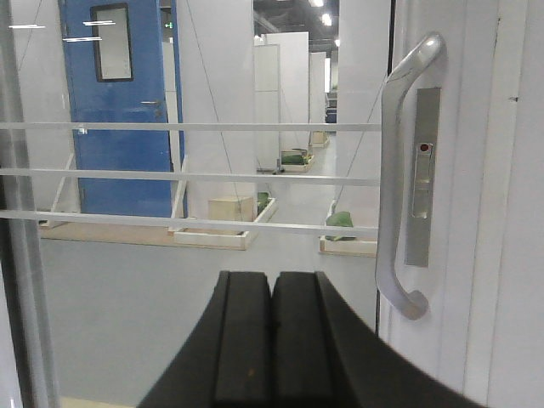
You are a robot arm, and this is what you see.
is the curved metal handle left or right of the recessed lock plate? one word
Left

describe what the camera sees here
A black gripper points at a pale door or frame with a big curved handle, and horizontal bars and a clear opening show an industrial-looking room with a blue door behind.

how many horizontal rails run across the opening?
Three rails

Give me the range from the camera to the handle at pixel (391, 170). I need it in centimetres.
46.9 centimeters

